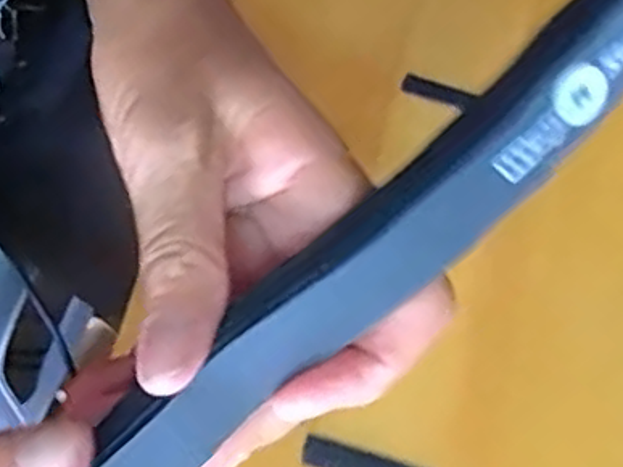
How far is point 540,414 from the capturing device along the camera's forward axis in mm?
335

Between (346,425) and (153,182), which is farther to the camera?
(346,425)

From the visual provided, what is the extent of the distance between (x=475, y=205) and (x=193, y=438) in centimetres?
8.4

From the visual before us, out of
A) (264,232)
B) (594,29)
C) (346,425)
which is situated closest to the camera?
(594,29)

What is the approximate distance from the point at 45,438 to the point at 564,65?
0.137 meters

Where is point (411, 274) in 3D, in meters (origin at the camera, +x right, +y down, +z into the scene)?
(0.022, 0.009, 0.208)

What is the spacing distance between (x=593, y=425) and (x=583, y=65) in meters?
0.180

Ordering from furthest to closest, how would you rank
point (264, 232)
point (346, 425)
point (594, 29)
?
point (346, 425) → point (264, 232) → point (594, 29)

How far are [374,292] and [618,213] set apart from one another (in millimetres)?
180

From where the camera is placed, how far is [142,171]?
215 millimetres

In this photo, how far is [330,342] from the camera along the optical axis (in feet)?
0.694

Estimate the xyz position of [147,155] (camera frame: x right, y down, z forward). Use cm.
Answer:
(-4.0, -1.9, 21.4)

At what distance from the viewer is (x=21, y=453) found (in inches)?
7.56

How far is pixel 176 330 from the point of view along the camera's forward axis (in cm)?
20.1

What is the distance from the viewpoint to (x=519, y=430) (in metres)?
0.332

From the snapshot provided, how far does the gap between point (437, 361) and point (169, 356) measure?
15.3 cm

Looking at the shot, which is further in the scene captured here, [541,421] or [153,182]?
[541,421]

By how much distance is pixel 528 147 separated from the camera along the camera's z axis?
0.198 meters

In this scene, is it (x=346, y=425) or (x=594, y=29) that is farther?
(x=346, y=425)

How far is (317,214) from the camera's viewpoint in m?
0.215

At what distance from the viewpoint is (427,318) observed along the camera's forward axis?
0.210m

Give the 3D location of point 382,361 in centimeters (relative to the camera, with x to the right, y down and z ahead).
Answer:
(1.5, 2.8, 20.8)
